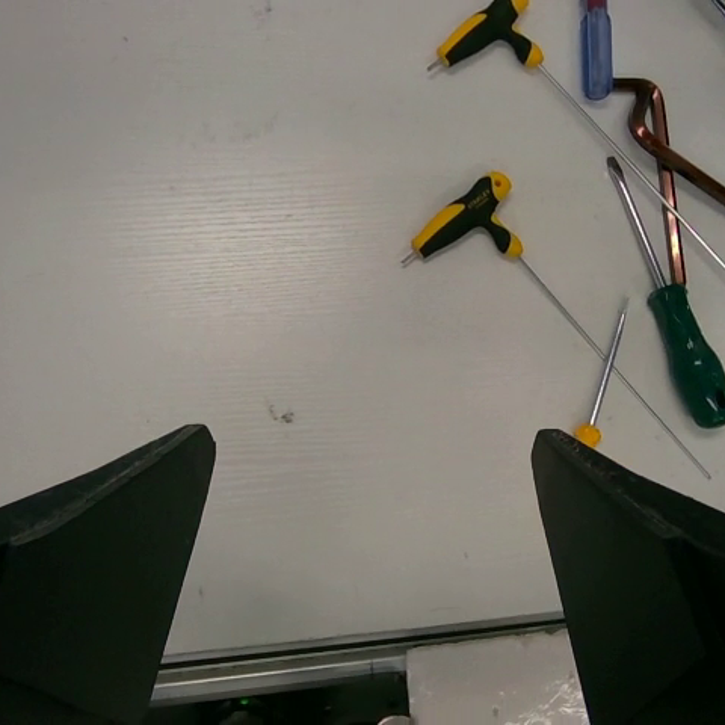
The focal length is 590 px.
**Should a centred tool travel towards or away from the left side of the frame to grab the green screwdriver seen at (691, 355)?**
away from

**Scanning the image like a line of English text, which would you come to first, the T-handle seen at (468, 219) or the hex key seen at (672, 151)?**
the T-handle

**Cropping away the half of the image without the hex key seen at (672, 151), which half would be kept, left or right?**
right

**Horizontally in the camera view, the space between the T-handle seen at (468, 219) and the green screwdriver seen at (691, 355) lies on which side of the T-handle seen at (468, 219), left or right?**
right

